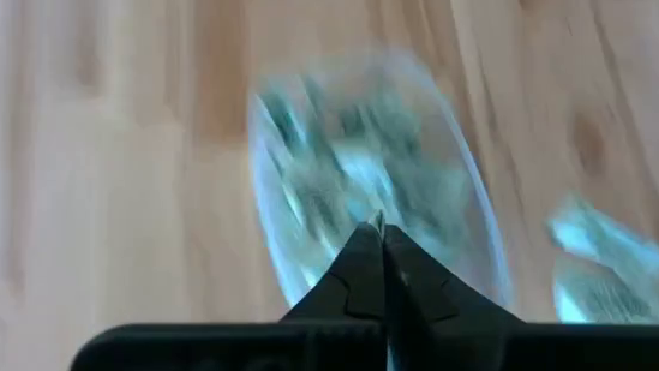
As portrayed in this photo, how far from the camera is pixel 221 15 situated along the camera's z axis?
24.9 centimetres

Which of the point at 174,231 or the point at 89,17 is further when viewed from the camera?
the point at 89,17

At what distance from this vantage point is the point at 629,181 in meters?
0.215

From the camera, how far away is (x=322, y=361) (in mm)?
36

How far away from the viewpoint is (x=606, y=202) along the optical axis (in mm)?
213

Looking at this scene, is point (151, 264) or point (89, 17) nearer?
point (151, 264)

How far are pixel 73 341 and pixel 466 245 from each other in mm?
219

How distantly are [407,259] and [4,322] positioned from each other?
0.243 meters

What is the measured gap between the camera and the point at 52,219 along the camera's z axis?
22.8 cm

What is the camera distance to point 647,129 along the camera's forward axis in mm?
220

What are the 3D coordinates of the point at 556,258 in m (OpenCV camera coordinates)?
(0.125, 0.041, 0.209)

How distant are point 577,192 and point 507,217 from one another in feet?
0.146

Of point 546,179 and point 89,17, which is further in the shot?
point 89,17

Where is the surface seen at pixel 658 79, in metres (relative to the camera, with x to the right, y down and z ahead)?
(0.202, -0.065, 0.226)

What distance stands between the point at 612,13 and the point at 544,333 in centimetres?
28.6

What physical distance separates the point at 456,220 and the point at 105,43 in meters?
0.242

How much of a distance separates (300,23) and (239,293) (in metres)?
0.167

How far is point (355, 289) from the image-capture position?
2.72 inches

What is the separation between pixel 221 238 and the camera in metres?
0.221

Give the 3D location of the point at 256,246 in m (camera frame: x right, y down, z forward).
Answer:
(-0.041, 0.034, 0.219)

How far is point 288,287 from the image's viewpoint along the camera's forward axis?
213 millimetres
